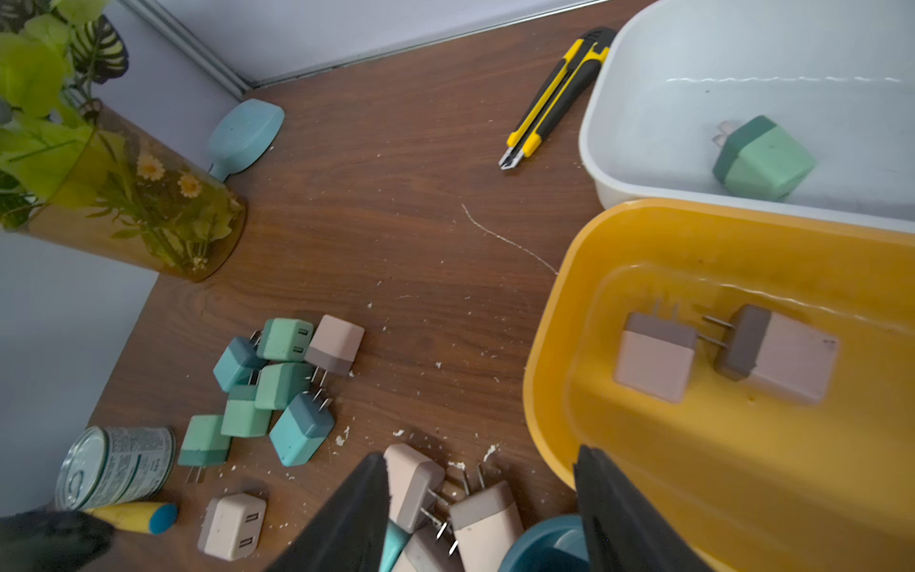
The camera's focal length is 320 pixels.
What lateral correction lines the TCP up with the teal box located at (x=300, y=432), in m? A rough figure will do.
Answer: left 0.16
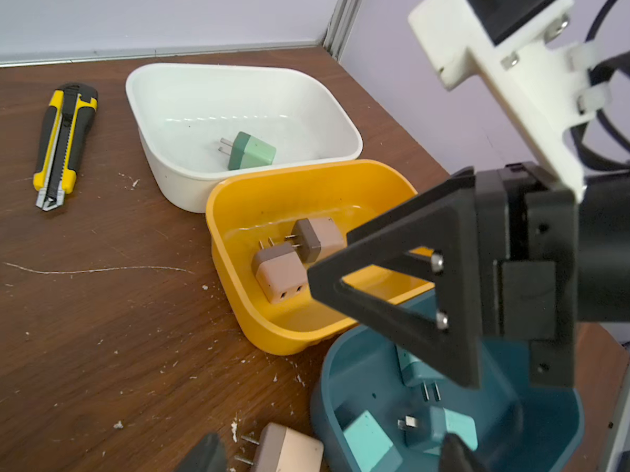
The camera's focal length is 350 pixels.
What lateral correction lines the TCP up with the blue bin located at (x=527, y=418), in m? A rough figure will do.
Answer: right 0.20
